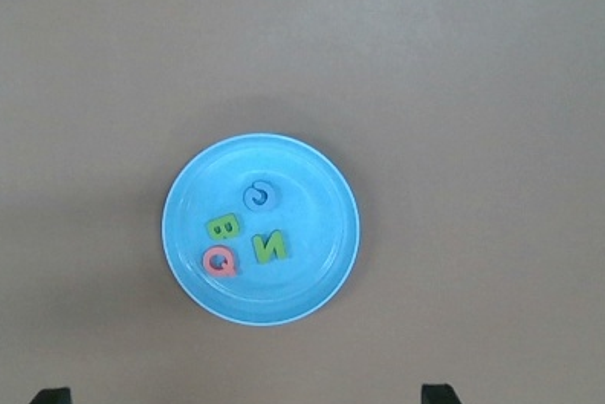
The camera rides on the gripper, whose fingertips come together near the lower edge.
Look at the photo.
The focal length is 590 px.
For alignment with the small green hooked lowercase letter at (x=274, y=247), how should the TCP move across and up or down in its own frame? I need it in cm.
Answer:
right 0.3 cm, down 5.9 cm
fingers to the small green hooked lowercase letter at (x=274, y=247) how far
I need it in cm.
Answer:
44.6 cm
